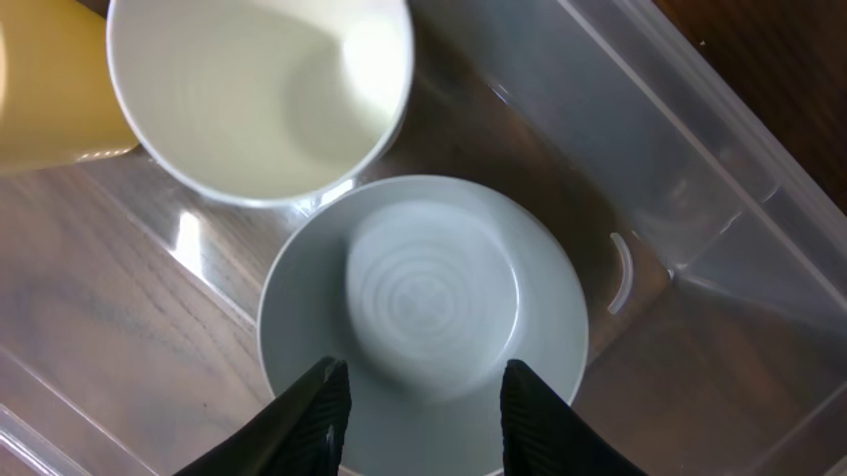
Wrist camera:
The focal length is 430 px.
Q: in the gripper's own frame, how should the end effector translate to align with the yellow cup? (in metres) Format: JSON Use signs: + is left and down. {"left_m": 0.116, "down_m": -0.047}
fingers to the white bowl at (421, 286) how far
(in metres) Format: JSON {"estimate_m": 0.110}
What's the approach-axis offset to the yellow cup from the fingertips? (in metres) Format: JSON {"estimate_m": 0.067}
